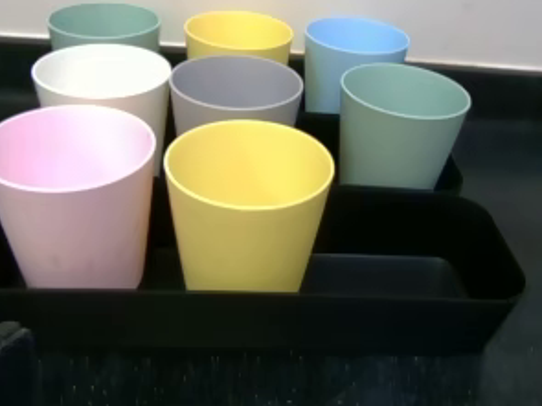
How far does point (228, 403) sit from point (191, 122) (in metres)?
0.14

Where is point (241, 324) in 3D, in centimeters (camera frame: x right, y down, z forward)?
(-1.3, 5.5, 27.4)

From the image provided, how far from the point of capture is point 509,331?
312 mm

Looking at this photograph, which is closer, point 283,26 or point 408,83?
point 408,83

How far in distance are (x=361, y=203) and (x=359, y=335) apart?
8.1 cm

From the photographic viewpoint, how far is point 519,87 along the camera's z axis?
492 millimetres

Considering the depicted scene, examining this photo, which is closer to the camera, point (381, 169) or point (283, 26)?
point (381, 169)

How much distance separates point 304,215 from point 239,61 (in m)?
0.15

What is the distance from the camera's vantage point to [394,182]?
0.34 metres

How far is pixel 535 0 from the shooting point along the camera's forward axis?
46.8 cm

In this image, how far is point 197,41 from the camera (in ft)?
1.25

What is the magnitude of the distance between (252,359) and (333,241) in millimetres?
92

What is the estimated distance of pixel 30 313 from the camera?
0.26m

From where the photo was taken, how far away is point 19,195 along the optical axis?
238 millimetres

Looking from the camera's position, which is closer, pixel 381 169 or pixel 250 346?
pixel 250 346

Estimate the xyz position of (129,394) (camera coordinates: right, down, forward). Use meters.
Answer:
(-0.062, 0.084, 0.266)

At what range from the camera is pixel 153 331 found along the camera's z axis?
0.907ft

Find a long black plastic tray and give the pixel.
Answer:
(451,289)
